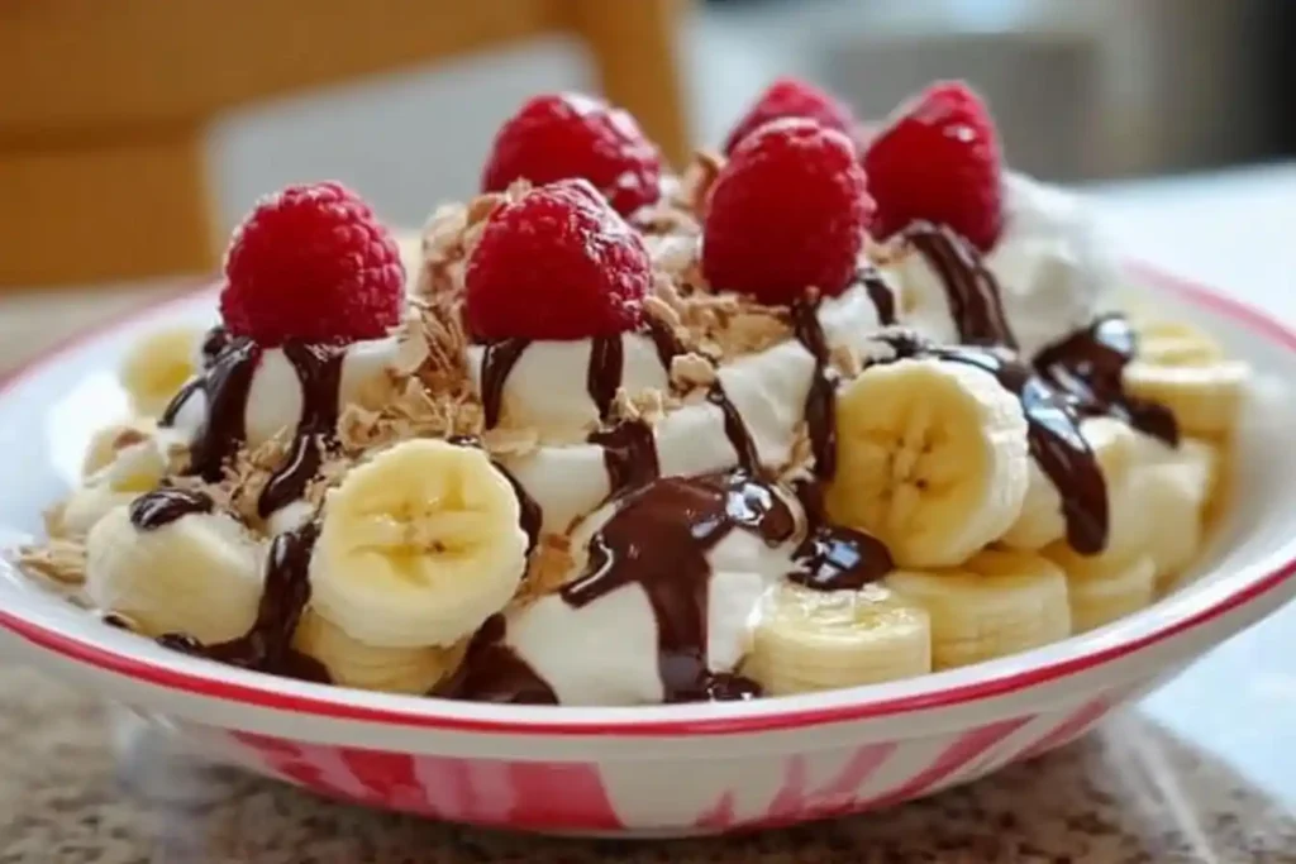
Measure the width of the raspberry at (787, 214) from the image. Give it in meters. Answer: Around 0.024 meters.
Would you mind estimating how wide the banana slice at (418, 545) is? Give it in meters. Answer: Around 0.030 meters.
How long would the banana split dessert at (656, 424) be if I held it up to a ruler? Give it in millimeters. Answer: Around 173 millimeters.
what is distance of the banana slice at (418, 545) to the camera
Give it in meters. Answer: Around 0.413 meters.
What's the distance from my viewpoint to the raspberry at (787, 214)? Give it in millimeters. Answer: Around 456 millimeters.
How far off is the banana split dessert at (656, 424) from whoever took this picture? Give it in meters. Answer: Around 0.433 meters.
